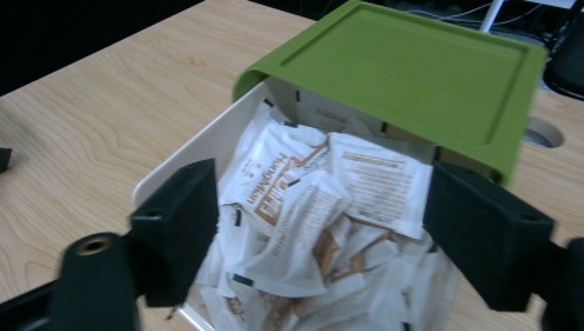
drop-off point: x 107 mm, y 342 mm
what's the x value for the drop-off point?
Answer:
The drop-off x is 107 mm.
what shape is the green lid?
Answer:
It's roughly rectangular with rounded edges.
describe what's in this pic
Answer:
A robot gripper's open dark jaws are over a white box full of white packets with brown print, with a green lid partly covering it, on a light wood table.
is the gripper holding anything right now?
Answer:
No, the jaws are open and nothing is gripped between them.
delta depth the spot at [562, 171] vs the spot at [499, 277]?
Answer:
21.3 centimetres.
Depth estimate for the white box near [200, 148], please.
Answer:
16.2 centimetres.
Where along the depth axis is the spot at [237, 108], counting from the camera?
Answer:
17.1 centimetres.
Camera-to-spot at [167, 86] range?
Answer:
37.8 centimetres.
